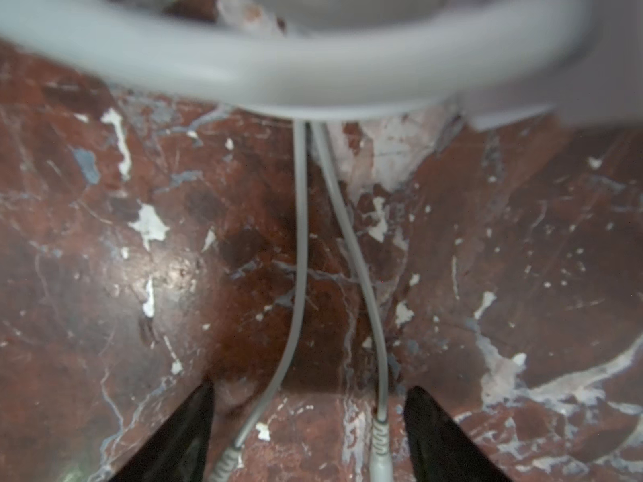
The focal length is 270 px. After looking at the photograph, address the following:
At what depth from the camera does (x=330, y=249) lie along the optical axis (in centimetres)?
8.3

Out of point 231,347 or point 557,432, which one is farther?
point 557,432

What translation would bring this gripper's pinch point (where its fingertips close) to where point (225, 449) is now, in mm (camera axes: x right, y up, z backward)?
(-31, -25, -9)

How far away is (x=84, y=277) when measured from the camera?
0.076 meters

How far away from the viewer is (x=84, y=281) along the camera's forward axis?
0.077 meters

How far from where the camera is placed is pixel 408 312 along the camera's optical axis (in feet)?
0.306

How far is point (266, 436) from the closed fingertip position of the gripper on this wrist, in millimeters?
26

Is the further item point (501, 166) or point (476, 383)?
point (476, 383)

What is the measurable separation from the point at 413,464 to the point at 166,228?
10.3cm

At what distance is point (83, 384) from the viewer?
8.7 cm

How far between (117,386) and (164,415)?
19 millimetres

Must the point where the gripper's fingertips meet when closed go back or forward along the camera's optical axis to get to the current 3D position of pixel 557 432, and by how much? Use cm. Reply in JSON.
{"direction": "forward", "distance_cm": 2.7}

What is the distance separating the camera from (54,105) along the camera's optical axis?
63 millimetres

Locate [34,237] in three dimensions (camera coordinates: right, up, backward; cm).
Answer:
(-8.0, 0.1, -7.1)

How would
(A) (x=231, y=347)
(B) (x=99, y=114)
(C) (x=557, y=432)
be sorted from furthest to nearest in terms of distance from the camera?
(C) (x=557, y=432)
(A) (x=231, y=347)
(B) (x=99, y=114)

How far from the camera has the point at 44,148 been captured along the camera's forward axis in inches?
2.56

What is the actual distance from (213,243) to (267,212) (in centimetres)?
1.8

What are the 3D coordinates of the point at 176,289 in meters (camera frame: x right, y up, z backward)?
(-0.045, -0.014, -0.081)

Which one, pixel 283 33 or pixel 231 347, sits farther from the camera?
pixel 231 347

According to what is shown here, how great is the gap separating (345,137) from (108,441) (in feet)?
0.426

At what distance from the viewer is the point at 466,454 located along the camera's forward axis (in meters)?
0.065

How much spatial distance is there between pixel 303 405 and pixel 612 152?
12.3 cm

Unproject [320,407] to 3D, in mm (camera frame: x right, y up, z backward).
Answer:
(-1, -58, -101)

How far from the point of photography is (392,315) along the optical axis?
93 millimetres

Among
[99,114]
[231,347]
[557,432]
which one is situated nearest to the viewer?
[99,114]

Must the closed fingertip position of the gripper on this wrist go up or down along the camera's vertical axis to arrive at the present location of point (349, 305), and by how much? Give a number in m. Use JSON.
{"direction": "up", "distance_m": 0.031}

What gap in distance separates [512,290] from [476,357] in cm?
2.7
